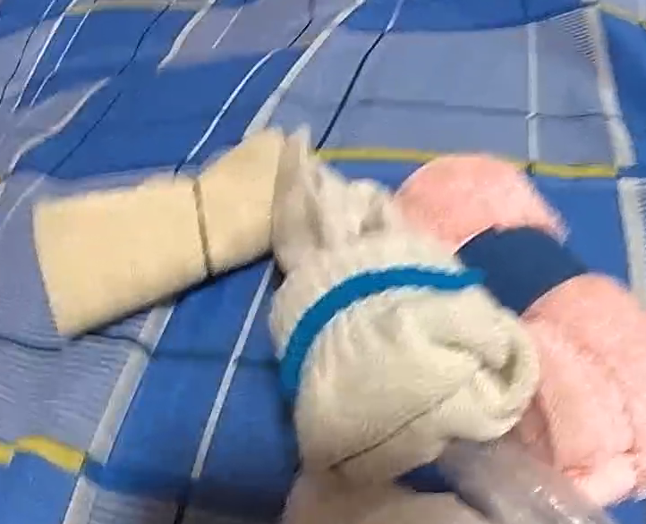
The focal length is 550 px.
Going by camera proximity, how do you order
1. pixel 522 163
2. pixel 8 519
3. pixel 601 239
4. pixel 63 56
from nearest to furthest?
pixel 8 519, pixel 601 239, pixel 522 163, pixel 63 56

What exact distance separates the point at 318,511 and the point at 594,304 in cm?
8.3

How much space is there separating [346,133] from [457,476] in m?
0.20

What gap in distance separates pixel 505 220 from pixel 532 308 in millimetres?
35

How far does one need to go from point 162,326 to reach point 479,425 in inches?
5.22

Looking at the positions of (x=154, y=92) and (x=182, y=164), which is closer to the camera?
(x=182, y=164)

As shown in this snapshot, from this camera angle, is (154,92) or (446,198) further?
(154,92)

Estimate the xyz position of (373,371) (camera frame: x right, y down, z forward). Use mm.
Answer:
(10, 22, 107)

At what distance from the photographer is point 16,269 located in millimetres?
243

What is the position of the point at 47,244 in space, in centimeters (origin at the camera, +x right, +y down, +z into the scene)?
(-9.7, -1.2, 17.8)

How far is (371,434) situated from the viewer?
0.10m

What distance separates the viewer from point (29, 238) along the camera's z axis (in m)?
0.26

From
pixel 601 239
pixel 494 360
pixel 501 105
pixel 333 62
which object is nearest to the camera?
pixel 494 360

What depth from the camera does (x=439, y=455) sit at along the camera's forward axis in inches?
3.83

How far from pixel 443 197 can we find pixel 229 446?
100 millimetres

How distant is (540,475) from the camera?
0.292 feet

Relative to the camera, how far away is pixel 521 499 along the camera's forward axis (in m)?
0.09

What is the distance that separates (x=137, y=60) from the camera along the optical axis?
47.5 centimetres

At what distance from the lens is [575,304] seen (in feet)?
0.41

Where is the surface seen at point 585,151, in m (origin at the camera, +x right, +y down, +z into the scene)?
(0.114, -0.056, 0.229)

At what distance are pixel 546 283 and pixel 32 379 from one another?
0.612 ft

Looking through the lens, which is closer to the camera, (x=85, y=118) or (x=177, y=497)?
(x=177, y=497)

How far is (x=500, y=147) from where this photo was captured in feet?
0.79
